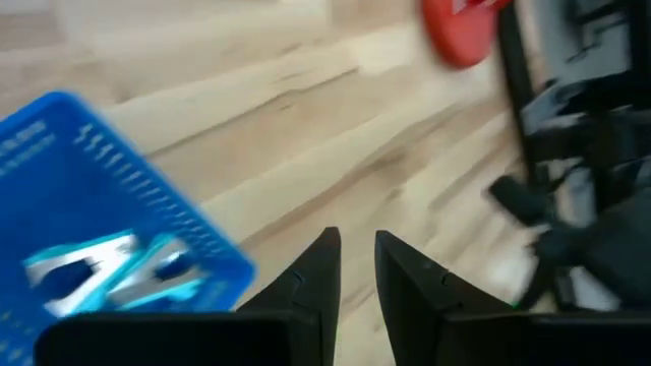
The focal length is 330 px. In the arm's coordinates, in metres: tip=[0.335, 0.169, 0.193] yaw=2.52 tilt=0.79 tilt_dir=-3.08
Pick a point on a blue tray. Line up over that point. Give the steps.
Blue tray: pixel (84, 192)
Where the gripper would land: (216, 235)
Error right in the picture ≈ -0.072 m
Error up in the picture ≈ 0.028 m
Picture right, in the arm's axes = (cos(yaw), sin(yaw)) = (cos(2.52), sin(2.52)) = (-0.813, 0.582)
Picture up, in the arm's axes = (-sin(yaw), cos(yaw)) = (-0.582, -0.813)
Move = error right × picture right + error up × picture up = -0.072 × (-0.813, 0.582) + 0.028 × (-0.582, -0.813) = (0.042, -0.065) m
Goal = tip + move = (0.335, 0.169) + (0.042, -0.065) = (0.377, 0.104) m
Distance to move = √(0.042² + (-0.065)²) = 0.077 m
Lined up already (within 0.02 m)? 0.077 ≥ 0.02, so no
